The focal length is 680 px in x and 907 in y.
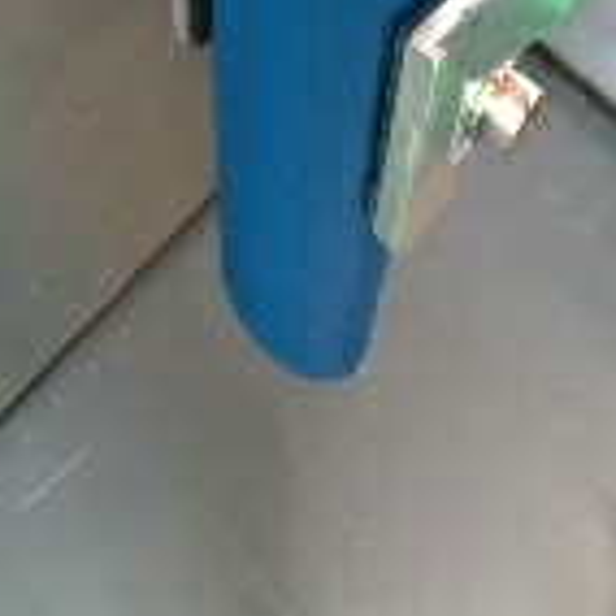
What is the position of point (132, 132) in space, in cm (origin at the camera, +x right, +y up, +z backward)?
(-7.2, 5.4, -27.1)

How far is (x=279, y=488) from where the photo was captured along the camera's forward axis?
10.41 inches

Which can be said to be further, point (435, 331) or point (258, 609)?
point (435, 331)

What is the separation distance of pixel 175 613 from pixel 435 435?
0.113 metres

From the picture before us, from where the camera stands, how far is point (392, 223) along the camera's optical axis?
0.444ft

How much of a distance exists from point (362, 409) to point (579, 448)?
3.51 inches

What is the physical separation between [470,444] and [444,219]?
82 millimetres

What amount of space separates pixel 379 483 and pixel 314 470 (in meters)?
0.026

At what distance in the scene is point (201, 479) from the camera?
261 millimetres

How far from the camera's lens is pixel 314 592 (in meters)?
0.252

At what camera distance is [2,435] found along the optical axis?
256mm

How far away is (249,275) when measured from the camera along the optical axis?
164 mm

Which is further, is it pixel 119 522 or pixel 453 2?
pixel 119 522

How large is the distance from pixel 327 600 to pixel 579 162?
0.678 ft

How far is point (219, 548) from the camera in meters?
0.253

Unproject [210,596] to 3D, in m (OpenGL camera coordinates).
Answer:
(-0.035, -0.077, -0.247)

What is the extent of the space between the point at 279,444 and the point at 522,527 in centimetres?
9.6

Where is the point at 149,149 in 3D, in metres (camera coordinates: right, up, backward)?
(-0.066, 0.050, -0.278)

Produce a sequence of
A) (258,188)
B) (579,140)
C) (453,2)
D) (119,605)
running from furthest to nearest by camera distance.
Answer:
(579,140), (119,605), (258,188), (453,2)

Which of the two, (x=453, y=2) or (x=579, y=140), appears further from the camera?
(x=579, y=140)

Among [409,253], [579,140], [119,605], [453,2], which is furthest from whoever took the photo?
[579,140]

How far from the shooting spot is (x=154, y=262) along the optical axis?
292mm

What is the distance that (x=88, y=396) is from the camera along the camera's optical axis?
267mm
